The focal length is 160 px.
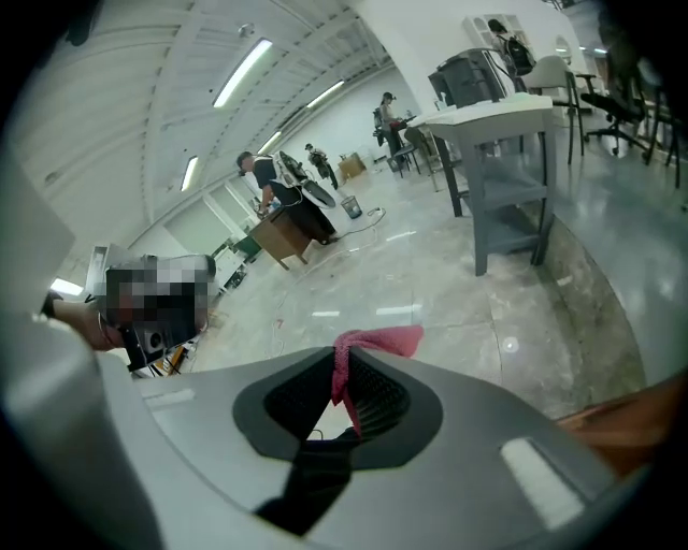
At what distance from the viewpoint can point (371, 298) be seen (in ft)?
3.653

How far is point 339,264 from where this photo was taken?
1.670 metres

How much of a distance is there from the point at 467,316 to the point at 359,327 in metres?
0.612

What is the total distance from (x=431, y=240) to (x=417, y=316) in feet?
2.142

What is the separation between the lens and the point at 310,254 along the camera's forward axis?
7.652 ft

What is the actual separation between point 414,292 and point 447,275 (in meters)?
0.229

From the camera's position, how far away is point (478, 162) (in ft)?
1.350

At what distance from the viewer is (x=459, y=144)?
15.82 inches

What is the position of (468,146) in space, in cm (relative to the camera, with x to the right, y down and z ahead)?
(42.8, -42.0, 38.7)

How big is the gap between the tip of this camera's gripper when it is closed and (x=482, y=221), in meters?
0.796

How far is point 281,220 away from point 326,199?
24.20 inches

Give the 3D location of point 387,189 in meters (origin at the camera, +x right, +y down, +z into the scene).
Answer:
(0.772, -1.361, 2.525)

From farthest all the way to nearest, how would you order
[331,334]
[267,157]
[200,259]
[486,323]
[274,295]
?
[274,295] > [267,157] > [331,334] > [486,323] > [200,259]

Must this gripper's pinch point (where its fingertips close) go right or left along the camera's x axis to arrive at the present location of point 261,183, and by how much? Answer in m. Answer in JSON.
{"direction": "left", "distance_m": 0.875}

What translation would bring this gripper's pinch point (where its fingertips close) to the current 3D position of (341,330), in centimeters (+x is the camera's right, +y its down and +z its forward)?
(0.5, 35.2, 95.3)

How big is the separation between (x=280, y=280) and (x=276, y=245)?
55.8 cm

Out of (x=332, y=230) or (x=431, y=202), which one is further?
(x=332, y=230)

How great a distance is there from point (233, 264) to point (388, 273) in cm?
527.7

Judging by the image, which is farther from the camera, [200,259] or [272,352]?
[272,352]

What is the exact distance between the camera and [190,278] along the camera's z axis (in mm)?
133

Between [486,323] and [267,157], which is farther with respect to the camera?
[267,157]

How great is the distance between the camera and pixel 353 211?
231.3cm

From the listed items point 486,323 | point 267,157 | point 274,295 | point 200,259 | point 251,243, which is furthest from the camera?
point 251,243

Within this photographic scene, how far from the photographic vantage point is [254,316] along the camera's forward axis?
199.4 centimetres

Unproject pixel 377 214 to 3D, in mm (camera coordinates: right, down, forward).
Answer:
(468, -725, 2016)

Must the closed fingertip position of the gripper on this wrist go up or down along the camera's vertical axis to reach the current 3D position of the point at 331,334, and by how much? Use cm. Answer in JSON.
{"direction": "down", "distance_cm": 39.2}

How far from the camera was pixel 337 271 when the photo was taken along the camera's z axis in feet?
5.252
